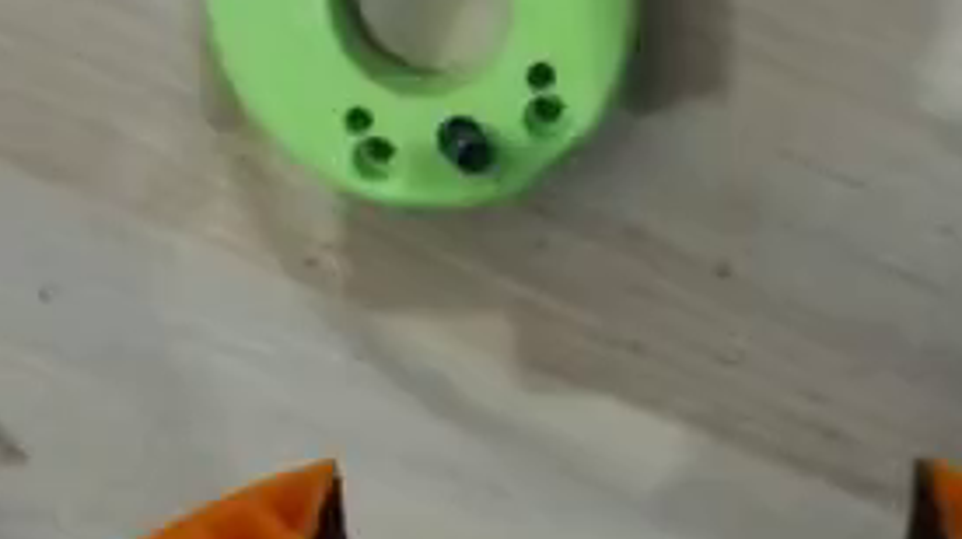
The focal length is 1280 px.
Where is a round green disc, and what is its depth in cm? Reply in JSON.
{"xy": [432, 141], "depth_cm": 27.5}
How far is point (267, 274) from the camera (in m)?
0.311
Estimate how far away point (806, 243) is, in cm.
30.9
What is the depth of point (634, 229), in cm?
30.7
